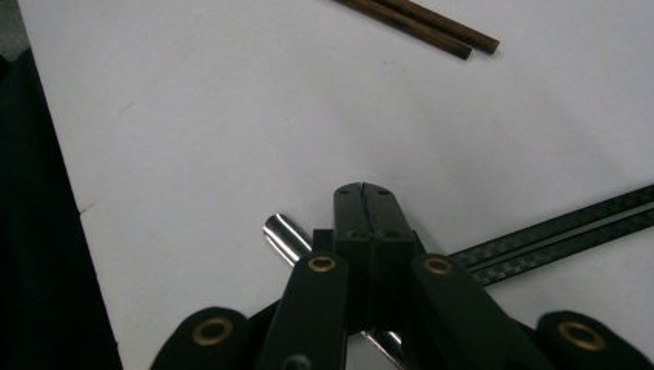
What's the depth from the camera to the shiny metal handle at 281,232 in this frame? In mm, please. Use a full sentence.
The shiny metal handle at 281,232 appears at a camera distance of 113 millimeters.
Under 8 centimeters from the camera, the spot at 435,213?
no
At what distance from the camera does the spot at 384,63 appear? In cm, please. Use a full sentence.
Measured from the camera, the spot at 384,63 is 13.1 centimeters away.
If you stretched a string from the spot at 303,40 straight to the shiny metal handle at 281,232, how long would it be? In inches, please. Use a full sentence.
Going straight from the spot at 303,40 to the shiny metal handle at 281,232 covers 3.2 inches.
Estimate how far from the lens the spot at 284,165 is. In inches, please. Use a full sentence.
Measured from the camera, the spot at 284,165 is 4.8 inches away.
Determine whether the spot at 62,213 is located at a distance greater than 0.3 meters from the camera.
no
